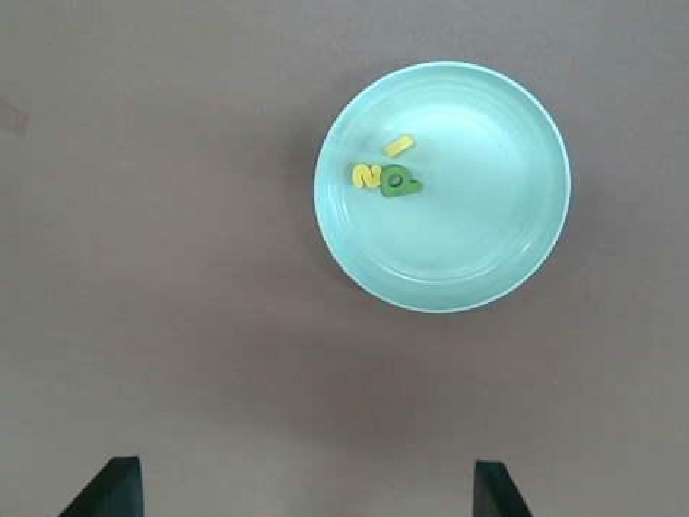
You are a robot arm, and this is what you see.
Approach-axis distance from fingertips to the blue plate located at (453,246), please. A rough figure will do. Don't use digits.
Thirty-two centimetres.
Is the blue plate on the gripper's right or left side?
Right.
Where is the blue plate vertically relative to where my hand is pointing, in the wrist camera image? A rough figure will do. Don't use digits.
Four centimetres up.
